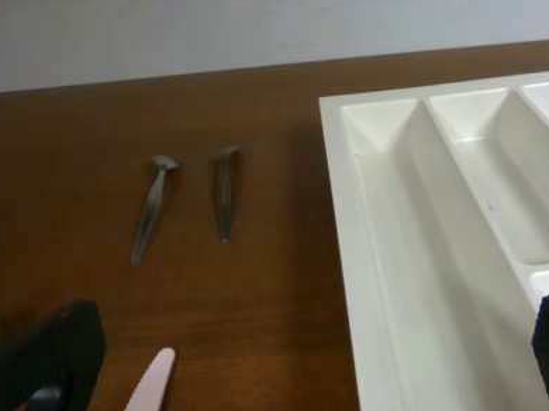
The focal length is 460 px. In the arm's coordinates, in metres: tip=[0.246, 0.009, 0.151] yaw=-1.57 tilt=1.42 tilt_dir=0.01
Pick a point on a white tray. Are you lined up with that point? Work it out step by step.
White tray: at (510, 203)
Spot straight below the gripper: below the image
Error right in the image ≈ 0.134 m
Error up in the image ≈ 0.217 m
Image right, in the arm's axes = (cos(yaw), sin(yaw)) = (cos(-1.57), sin(-1.57)) = (0.001, -1.000)
Image up, in the arm's axes = (-sin(yaw), cos(yaw)) = (1.000, 0.001)
Move = error right × image right + error up × image up = 0.134 × (0.001, -1.000) + 0.217 × (1.000, 0.001) = (0.217, -0.134) m
New position = tip + move = (0.246, 0.009) + (0.217, -0.134) = (0.463, -0.125) m
Distance to move = √(0.217² + (-0.134)²) = 0.255 m
Lined up (within 0.02 m)? 0.255 ≥ 0.02, so no
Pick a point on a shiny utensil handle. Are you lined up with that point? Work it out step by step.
Shiny utensil handle: at (154, 201)
Spot straight below the gripper: below the image
Error right in the image ≈ -0.160 m
Error up in the image ≈ 0.246 m
Image right, in the arm's axes = (cos(yaw), sin(yaw)) = (cos(-1.57), sin(-1.57)) = (0.001, -1.000)
Image up, in the arm's axes = (-sin(yaw), cos(yaw)) = (1.000, 0.001)
Move = error right × image right + error up × image up = -0.160 × (0.001, -1.000) + 0.246 × (1.000, 0.001) = (0.246, 0.160) m
New position = tip + move = (0.246, 0.009) + (0.246, 0.160) = (0.492, 0.169) m
Distance to move = √(0.246² + 0.160²) = 0.293 m
Lined up (within 0.02 m)? 0.293 ≥ 0.02, so no
